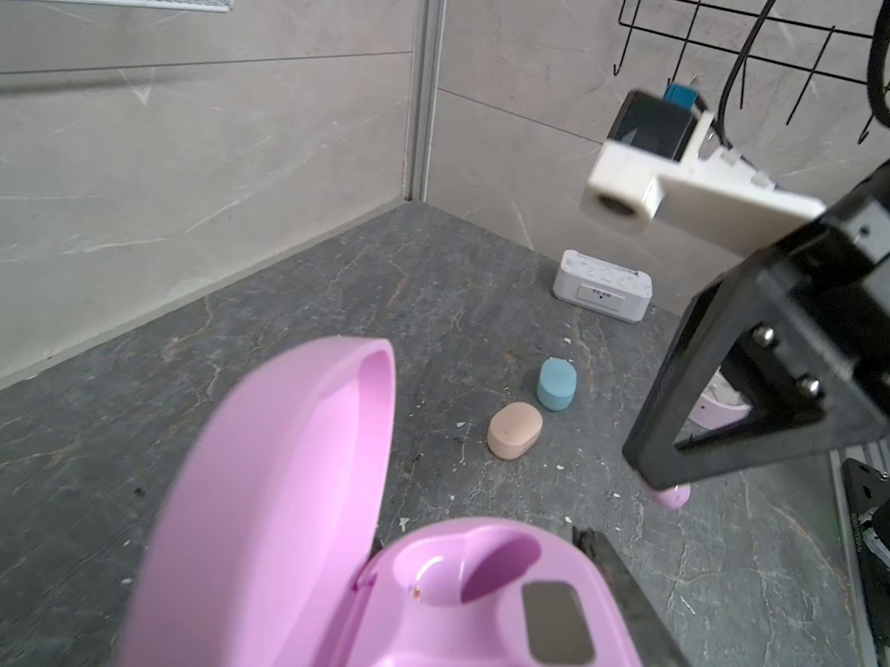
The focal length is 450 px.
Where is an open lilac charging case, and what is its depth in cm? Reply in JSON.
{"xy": [401, 592], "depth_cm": 6.9}
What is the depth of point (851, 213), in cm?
13.5
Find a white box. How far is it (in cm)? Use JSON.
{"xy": [602, 292], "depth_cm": 65.0}
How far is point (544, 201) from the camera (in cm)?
80.2
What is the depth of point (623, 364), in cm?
58.1
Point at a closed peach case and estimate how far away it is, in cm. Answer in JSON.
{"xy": [515, 428], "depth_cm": 42.8}
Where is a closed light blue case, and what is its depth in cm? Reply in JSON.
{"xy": [557, 382], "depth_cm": 49.0}
